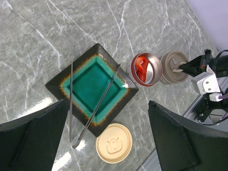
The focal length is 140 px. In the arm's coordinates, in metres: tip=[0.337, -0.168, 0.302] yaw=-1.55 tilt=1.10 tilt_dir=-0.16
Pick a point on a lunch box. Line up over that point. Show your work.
Lunch box: at (145, 69)
Going straight down, the gripper lands at: (79, 108)
Gap right in the image ≈ 0.214 m
Gap up in the image ≈ 0.138 m
Image right, in the arm's axes = (cos(yaw), sin(yaw)) = (cos(-1.55), sin(-1.55)) = (0.021, -1.000)
Image up, in the arm's axes = (-sin(yaw), cos(yaw)) = (1.000, 0.021)
Move = gap right × image right + gap up × image up = 0.214 × (0.021, -1.000) + 0.138 × (1.000, 0.021) = (0.142, -0.211) m
Target = tip + move = (0.337, -0.168) + (0.142, -0.211) = (0.479, -0.379) m
Distance to move = √(0.142² + (-0.211)²) = 0.254 m
Lined up already (within 0.02 m)? 0.254 ≥ 0.02, so no
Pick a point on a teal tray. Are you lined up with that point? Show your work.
Teal tray: at (54, 85)
Going straight down, the gripper lands at: (79, 108)
Gap right in the image ≈ -0.074 m
Gap up in the image ≈ 0.059 m
Image right, in the arm's axes = (cos(yaw), sin(yaw)) = (cos(-1.55), sin(-1.55)) = (0.021, -1.000)
Image up, in the arm's axes = (-sin(yaw), cos(yaw)) = (1.000, 0.021)
Move = gap right × image right + gap up × image up = -0.074 × (0.021, -1.000) + 0.059 × (1.000, 0.021) = (0.057, 0.075) m
Target = tip + move = (0.337, -0.168) + (0.057, 0.075) = (0.394, -0.093) m
Distance to move = √(0.057² + 0.075²) = 0.094 m
Lined up (within 0.02 m)? 0.094 ≥ 0.02, so no
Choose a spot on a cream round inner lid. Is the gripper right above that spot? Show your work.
Cream round inner lid: at (114, 143)
Going straight down, the gripper lands at: (79, 108)
Gap right in the image ≈ 0.113 m
Gap up in the image ≈ -0.105 m
Image right, in the arm's axes = (cos(yaw), sin(yaw)) = (cos(-1.55), sin(-1.55)) = (0.021, -1.000)
Image up, in the arm's axes = (-sin(yaw), cos(yaw)) = (1.000, 0.021)
Move = gap right × image right + gap up × image up = 0.113 × (0.021, -1.000) + (-0.105) × (1.000, 0.021) = (-0.103, -0.115) m
Target = tip + move = (0.337, -0.168) + (-0.103, -0.115) = (0.234, -0.283) m
Distance to move = √((-0.103)² + (-0.115)²) = 0.154 m
Lined up (within 0.02 m)? 0.154 ≥ 0.02, so no
